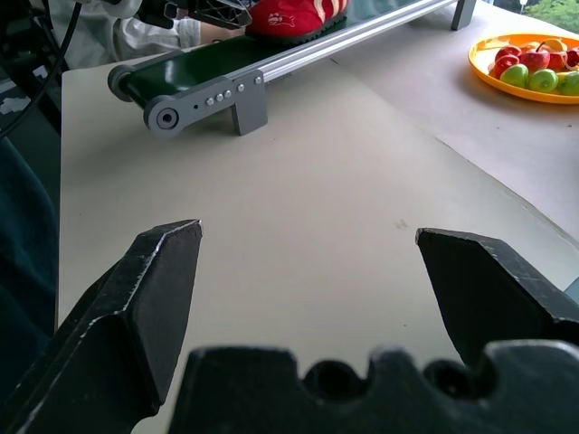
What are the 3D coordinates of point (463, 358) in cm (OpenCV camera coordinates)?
(4.0, 3.2, 8.0)

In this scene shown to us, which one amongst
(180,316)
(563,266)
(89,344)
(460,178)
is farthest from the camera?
(460,178)

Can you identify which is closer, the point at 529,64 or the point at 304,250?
the point at 304,250

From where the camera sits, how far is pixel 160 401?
0.218ft

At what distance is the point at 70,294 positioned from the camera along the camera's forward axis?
27.7 cm

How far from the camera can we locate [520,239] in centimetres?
29.4

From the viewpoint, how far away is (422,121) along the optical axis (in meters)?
0.426

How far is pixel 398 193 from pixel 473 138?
5.29 inches

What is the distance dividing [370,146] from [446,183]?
0.092 metres

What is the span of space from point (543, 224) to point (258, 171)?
264 millimetres

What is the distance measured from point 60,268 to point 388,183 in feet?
0.999

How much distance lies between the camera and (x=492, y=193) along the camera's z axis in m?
0.333

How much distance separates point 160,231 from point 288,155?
319 mm

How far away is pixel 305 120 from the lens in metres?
0.437

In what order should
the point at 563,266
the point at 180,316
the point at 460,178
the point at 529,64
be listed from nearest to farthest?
1. the point at 180,316
2. the point at 563,266
3. the point at 460,178
4. the point at 529,64

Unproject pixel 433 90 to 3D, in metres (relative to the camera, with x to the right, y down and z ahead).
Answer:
(0.199, -0.169, 0.477)

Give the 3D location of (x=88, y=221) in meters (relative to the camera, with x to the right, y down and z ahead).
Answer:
(-0.186, 0.005, 0.334)

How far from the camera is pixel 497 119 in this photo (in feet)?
1.380

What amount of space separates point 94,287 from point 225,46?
41.1 cm

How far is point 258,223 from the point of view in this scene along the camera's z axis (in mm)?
320

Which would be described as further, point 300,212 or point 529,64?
point 529,64

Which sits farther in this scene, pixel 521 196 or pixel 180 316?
pixel 521 196

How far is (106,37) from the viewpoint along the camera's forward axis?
65.8 centimetres
